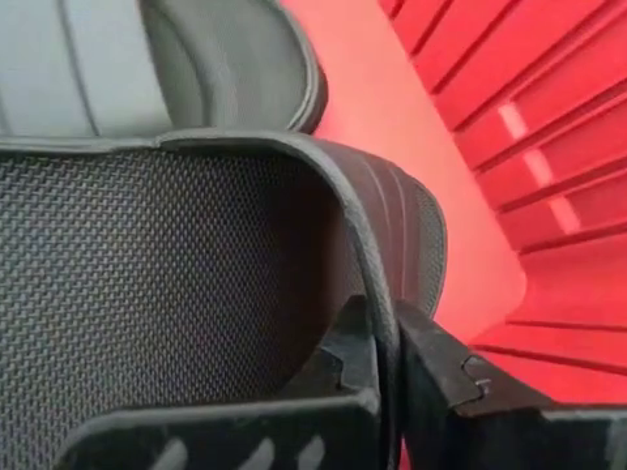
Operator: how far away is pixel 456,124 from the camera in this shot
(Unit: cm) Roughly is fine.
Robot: 29 cm
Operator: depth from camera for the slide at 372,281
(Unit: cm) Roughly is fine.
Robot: 8 cm
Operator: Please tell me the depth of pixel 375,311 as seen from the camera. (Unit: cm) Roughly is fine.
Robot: 8 cm
